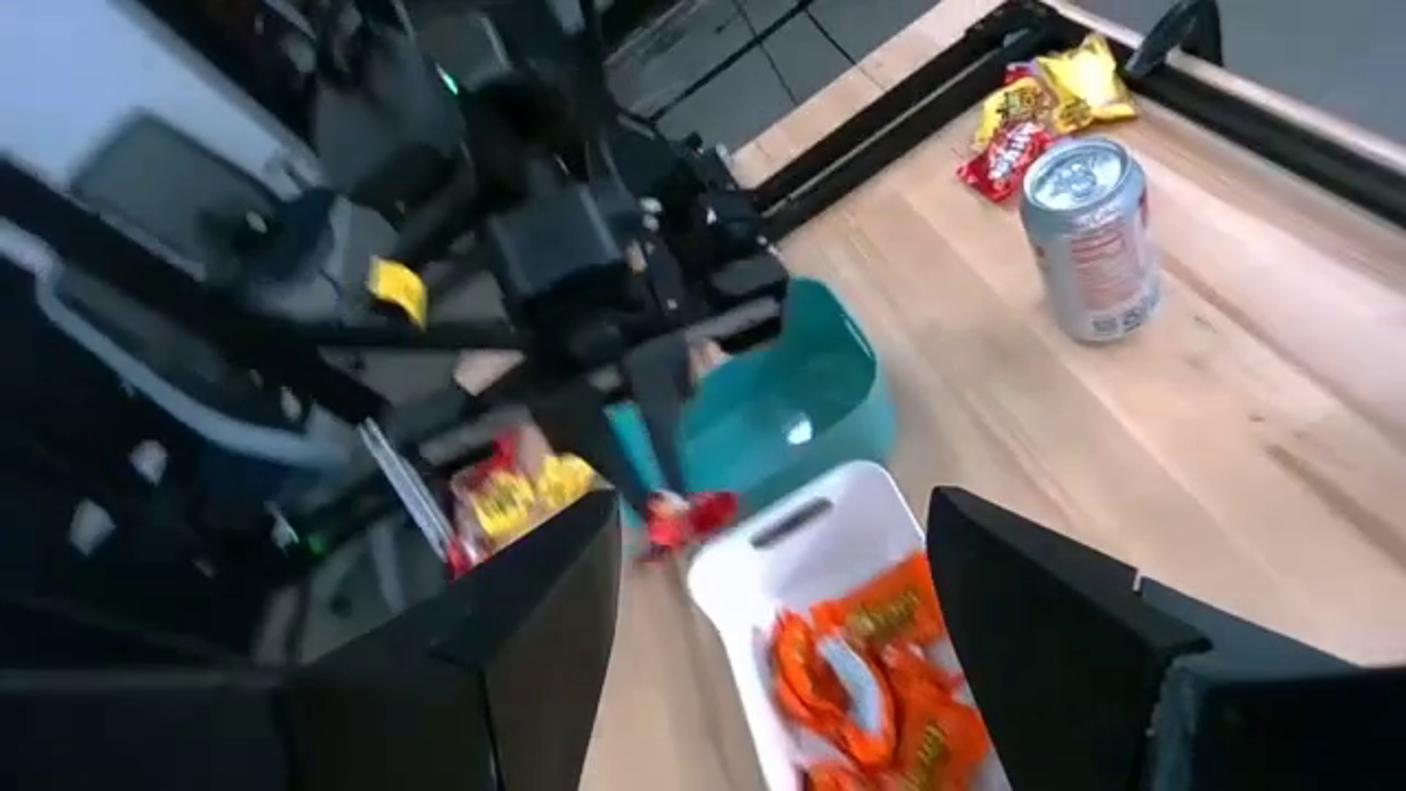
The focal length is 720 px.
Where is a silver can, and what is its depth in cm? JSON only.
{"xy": [1086, 183], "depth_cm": 38.7}
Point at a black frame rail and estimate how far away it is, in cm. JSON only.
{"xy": [1218, 110], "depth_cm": 49.9}
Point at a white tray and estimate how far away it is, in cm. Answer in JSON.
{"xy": [838, 530], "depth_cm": 45.2}
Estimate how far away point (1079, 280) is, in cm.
41.6
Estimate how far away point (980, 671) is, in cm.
8.9
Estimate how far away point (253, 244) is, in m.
3.047
